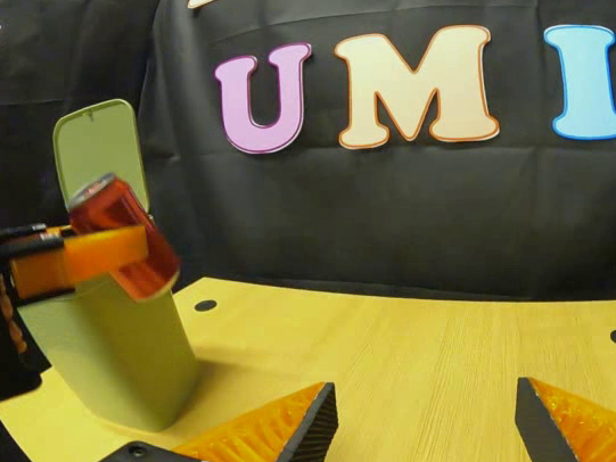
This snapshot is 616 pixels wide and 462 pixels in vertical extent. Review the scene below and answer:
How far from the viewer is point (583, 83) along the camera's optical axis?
1.874 feet

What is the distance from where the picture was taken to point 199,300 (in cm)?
85.0

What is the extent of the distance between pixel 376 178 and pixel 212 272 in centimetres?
64.0

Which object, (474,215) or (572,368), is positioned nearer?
(572,368)

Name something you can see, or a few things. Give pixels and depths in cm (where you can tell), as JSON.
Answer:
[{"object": "bin", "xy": [121, 354], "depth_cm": 36.2}, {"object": "can", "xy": [154, 270]}, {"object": "wooden desktop", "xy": [428, 365], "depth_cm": 48.3}]

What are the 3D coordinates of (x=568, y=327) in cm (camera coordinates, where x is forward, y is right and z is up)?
(48.4, 41.8, -17.9)

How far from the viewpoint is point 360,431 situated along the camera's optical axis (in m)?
0.38

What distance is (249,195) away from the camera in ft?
3.36

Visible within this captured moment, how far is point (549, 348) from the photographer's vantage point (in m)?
0.45

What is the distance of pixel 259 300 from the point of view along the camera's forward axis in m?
0.81

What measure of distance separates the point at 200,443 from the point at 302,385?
0.43 meters

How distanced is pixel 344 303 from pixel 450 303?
0.21m

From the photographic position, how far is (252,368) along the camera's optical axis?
554 mm

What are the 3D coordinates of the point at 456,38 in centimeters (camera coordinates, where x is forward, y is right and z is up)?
(69.0, 29.2, 50.0)

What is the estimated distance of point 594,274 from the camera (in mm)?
639

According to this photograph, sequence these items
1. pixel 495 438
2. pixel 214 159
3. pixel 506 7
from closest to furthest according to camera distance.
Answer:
pixel 495 438
pixel 506 7
pixel 214 159

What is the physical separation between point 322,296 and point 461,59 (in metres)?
0.66

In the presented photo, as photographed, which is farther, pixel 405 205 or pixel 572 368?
pixel 405 205
